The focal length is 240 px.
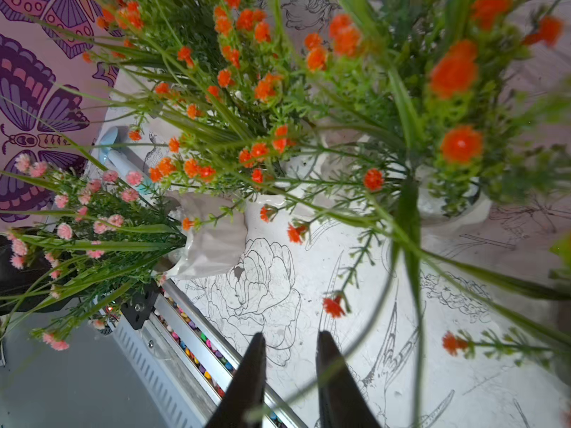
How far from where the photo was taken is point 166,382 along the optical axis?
32.5 cm

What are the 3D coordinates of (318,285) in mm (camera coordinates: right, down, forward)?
(34, 68, 247)

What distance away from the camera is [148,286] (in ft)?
1.15

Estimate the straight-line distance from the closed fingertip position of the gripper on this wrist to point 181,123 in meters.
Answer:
0.12

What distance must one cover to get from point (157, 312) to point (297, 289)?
0.23 metres

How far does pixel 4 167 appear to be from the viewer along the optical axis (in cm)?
47.3

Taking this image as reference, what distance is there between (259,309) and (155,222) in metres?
0.14

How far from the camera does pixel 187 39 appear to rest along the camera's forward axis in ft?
0.48

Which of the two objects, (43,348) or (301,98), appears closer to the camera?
(301,98)

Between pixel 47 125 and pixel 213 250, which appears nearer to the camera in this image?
pixel 213 250

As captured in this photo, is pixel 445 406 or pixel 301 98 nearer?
pixel 301 98

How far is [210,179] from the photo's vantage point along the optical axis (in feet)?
0.39

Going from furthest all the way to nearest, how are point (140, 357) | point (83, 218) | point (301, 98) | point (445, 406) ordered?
point (140, 357) → point (445, 406) → point (83, 218) → point (301, 98)

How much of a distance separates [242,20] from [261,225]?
0.20m

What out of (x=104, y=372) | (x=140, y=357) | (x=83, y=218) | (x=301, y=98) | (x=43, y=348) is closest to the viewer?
(x=301, y=98)

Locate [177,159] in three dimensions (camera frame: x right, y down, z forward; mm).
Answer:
(-56, -26, 127)

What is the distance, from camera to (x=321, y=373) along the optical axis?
7.9cm

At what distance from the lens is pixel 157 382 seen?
1.091 ft

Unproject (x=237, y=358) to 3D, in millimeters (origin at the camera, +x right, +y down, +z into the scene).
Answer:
(-55, 156, 282)

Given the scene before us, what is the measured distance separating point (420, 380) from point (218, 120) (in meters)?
0.24

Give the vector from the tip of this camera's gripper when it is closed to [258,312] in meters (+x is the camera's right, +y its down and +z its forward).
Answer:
(-0.033, 0.056, 0.181)

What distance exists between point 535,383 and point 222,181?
0.25 m

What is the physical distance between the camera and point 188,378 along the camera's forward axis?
0.31m

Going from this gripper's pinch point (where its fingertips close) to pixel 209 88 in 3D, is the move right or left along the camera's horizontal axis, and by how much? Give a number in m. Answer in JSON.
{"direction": "left", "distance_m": 0.043}

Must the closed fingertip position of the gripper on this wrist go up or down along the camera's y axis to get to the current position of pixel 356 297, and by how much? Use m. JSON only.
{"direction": "down", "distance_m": 0.025}

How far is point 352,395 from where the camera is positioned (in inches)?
2.55

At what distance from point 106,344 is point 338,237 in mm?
411
